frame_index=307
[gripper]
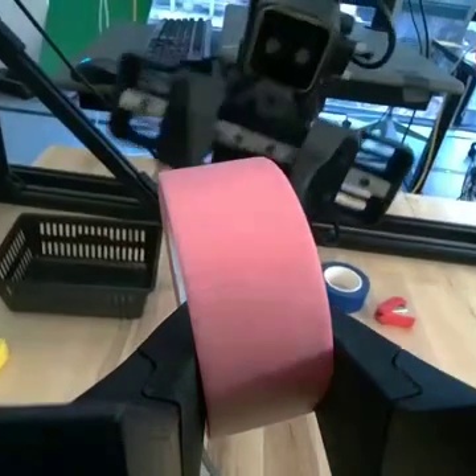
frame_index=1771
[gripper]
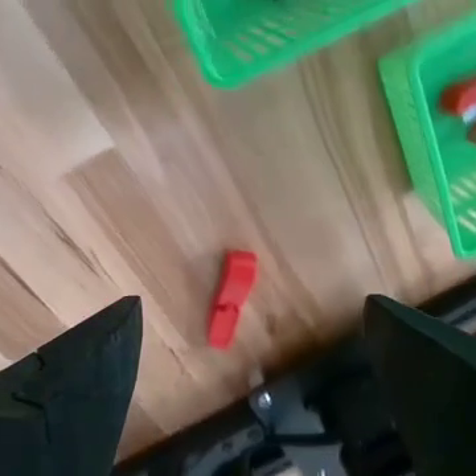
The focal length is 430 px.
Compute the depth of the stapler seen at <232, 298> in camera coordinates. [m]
0.276m

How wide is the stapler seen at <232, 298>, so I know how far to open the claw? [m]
0.021m

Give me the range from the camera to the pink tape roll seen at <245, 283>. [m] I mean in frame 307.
0.078m

